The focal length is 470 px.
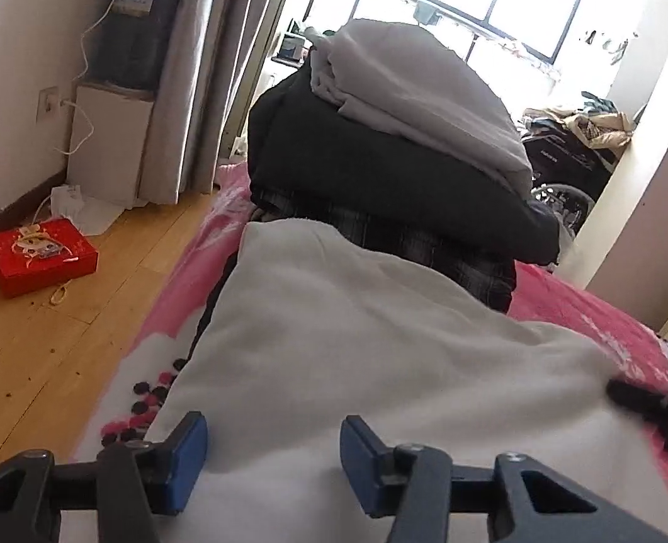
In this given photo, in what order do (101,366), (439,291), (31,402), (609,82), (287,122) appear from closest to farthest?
(439,291) < (287,122) < (31,402) < (101,366) < (609,82)

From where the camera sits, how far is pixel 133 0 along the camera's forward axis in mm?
992

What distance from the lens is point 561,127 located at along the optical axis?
1879mm

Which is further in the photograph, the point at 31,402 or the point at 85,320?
the point at 85,320

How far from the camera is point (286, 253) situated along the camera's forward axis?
221mm

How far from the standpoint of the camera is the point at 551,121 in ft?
6.201

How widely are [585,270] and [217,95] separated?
1.502m

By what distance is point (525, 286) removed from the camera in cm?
62.7

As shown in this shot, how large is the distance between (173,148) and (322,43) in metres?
0.958

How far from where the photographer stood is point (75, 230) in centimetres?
103.1

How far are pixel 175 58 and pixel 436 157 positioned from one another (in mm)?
991

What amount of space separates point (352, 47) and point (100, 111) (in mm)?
1005

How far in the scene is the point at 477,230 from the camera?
401 mm

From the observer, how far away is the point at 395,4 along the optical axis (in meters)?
2.655

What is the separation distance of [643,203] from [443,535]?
190.9 cm

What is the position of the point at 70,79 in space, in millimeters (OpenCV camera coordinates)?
(-684, -539, 1043)

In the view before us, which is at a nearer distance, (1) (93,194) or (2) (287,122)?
(2) (287,122)

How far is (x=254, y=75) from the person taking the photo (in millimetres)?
1710

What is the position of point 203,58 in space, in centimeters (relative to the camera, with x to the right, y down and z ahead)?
(-35.6, -62.4, 122.3)

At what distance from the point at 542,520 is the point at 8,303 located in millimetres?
1043

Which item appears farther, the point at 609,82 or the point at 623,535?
the point at 609,82

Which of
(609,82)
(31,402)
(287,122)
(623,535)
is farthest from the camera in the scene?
(609,82)

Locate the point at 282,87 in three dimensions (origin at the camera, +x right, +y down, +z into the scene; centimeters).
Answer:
(-4.1, -16.0, 38.6)
